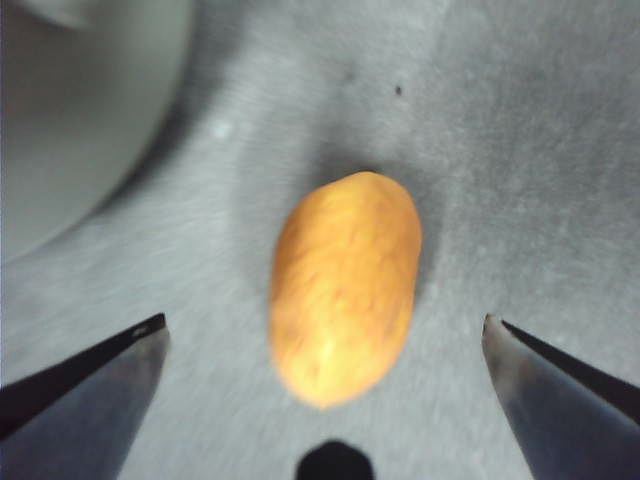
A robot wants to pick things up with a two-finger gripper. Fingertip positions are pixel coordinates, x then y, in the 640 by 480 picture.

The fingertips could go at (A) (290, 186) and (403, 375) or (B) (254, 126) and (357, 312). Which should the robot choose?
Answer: A

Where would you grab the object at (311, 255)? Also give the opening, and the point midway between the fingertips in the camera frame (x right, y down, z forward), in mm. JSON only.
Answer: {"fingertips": [[248, 264], [442, 295]], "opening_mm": 79, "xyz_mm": [6, 17, 182]}

